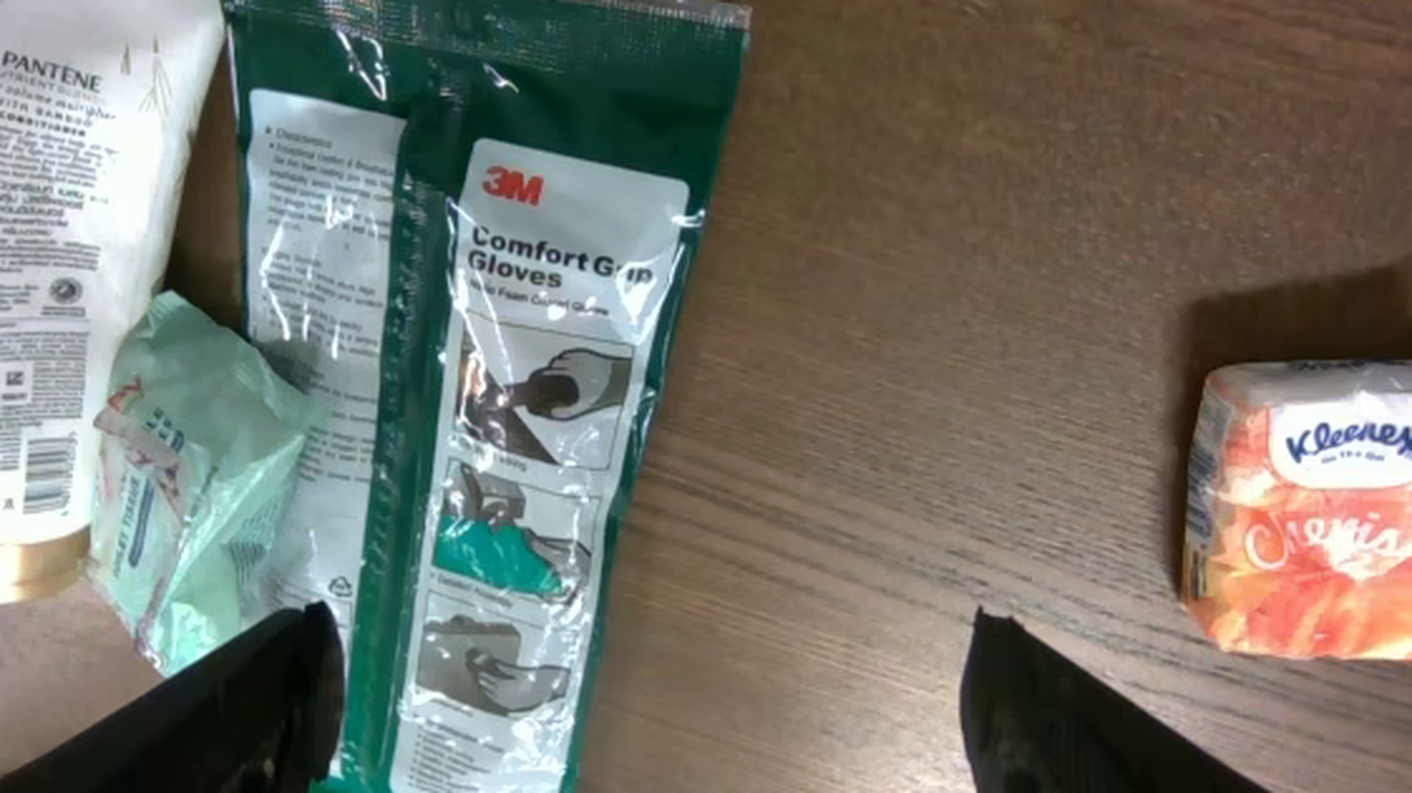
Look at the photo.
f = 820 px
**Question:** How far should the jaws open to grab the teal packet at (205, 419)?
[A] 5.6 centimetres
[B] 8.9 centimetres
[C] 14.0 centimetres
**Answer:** [A]

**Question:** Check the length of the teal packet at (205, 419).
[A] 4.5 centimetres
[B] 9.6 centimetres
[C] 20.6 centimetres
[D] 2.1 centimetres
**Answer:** [B]

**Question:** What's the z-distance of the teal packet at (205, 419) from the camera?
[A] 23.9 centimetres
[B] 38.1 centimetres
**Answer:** [A]

